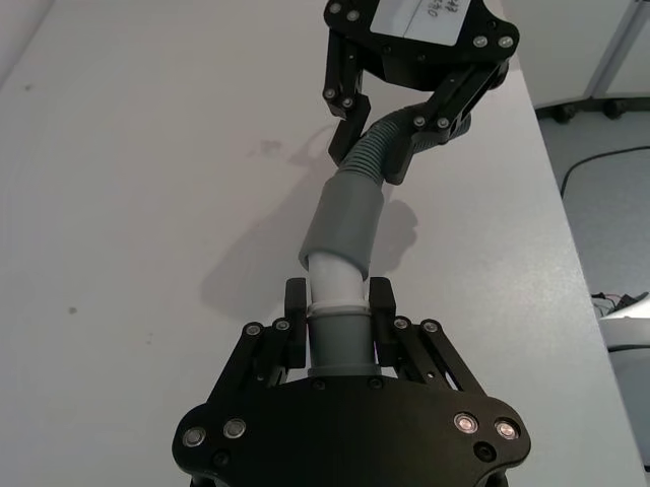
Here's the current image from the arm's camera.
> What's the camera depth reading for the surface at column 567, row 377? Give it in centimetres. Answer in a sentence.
That's 23.0 cm.
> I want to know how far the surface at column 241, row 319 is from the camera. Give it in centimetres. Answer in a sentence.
It's about 25.9 cm away.
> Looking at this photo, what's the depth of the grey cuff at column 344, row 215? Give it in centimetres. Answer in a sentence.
That's 15.8 cm.
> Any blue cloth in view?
no
